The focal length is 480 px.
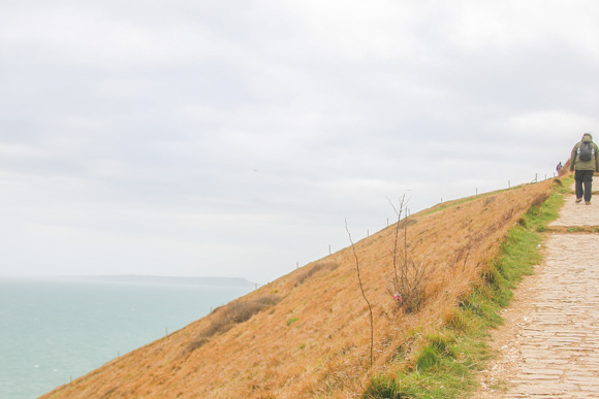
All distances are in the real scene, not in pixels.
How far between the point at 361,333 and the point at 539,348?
3.64 m

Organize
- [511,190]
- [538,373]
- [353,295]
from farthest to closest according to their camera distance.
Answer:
[511,190], [353,295], [538,373]

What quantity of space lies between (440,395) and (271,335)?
1359cm

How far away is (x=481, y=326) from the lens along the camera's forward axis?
8226mm

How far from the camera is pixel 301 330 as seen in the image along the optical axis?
635 inches

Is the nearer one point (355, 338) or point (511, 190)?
point (355, 338)

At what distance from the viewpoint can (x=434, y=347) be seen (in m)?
6.99

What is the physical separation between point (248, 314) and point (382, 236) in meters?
15.9

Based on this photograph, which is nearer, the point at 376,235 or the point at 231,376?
the point at 231,376

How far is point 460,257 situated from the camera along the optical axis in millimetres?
13992

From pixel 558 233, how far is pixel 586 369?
37.7 feet

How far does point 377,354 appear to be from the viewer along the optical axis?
7.53 m

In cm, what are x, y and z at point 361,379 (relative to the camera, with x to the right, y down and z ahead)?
(82, 239, 609)

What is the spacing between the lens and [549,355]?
7061 mm

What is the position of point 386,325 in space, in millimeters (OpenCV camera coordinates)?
(1738, 2537, 9347)

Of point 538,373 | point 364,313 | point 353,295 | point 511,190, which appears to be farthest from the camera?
point 511,190

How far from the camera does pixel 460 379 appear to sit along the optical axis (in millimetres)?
6303

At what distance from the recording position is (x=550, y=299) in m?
9.82

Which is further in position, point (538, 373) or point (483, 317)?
point (483, 317)

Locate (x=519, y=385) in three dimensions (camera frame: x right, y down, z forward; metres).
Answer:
(2.93, 2.48, 6.13)

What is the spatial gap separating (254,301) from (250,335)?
7.08 m

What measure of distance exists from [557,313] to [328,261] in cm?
2517

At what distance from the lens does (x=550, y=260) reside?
520 inches
